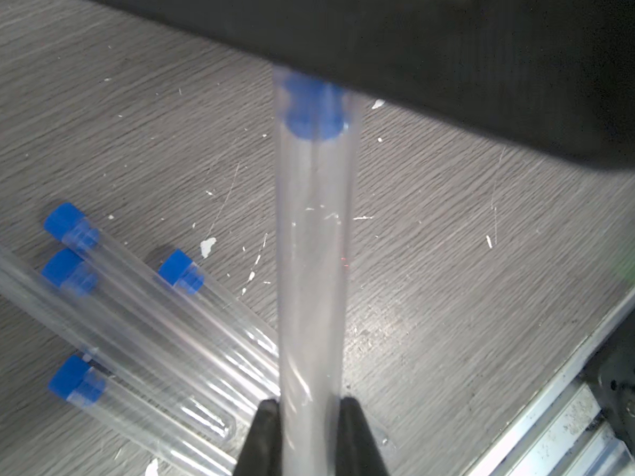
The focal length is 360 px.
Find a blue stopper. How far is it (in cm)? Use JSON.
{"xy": [70, 384], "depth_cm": 16.6}
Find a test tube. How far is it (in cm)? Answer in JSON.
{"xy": [102, 397], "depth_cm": 17.1}
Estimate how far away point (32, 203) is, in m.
0.173
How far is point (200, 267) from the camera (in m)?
0.190
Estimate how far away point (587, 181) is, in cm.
28.0
